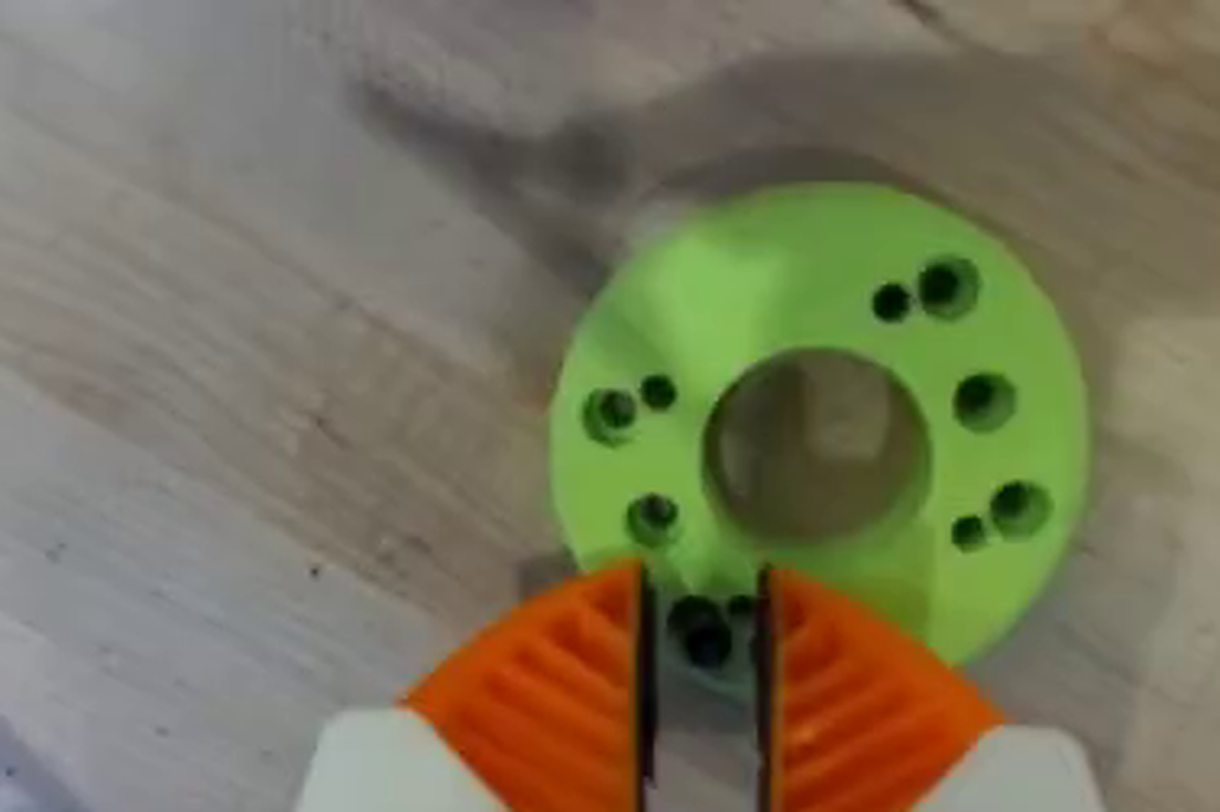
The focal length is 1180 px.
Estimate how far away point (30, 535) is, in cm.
23.1
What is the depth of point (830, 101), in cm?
20.4
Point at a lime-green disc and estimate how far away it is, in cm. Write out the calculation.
Pixel: (849, 270)
Edges: (552, 456), (1086, 401)
Size in pixels = sqrt((1086 - 552)**2 + (456 - 401)**2) = 537 px
Actual size ~ 8.9 cm
Depth = focal length * actual size / size in pixels = 1180 * 8.9 / 537 = 19.6 cm
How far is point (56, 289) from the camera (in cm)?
22.0
